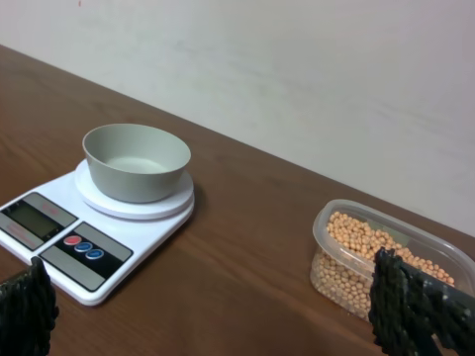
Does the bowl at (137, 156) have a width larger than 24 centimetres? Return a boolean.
false
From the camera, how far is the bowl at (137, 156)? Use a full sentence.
Measured from the camera, the bowl at (137, 156) is 41.5 centimetres away.
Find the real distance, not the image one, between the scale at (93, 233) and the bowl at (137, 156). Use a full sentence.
A straight line from the scale at (93, 233) to the bowl at (137, 156) would be 12.8 centimetres long.
